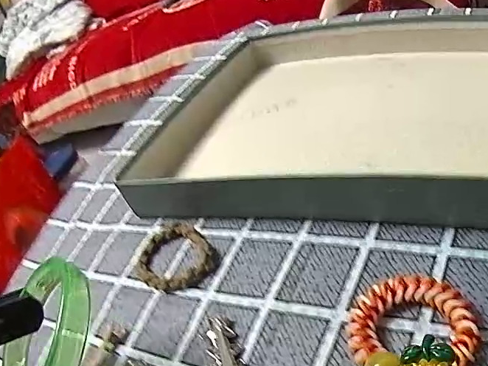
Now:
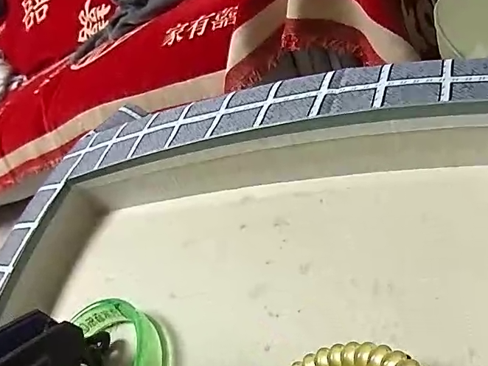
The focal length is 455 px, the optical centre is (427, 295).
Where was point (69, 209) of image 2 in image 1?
[245, 57]
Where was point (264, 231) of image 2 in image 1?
[395, 70]
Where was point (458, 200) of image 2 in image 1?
out of view
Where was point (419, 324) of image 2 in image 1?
[484, 102]
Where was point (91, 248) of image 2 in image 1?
[260, 81]
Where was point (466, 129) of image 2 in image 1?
out of view
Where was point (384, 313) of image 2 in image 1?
[466, 98]
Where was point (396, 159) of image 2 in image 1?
[474, 45]
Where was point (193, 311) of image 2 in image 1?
[351, 98]
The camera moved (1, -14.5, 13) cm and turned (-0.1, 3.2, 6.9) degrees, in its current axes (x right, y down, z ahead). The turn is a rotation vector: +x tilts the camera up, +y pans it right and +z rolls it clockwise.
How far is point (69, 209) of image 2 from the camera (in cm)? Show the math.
Match in image 1: (245, 57)
Lens distortion: too large to triangulate
Depth by eye ≈ 21.6 cm
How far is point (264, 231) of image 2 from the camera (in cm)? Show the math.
Match in image 1: (395, 70)
Lens distortion: too large to triangulate
Depth by eye ≈ 19.8 cm
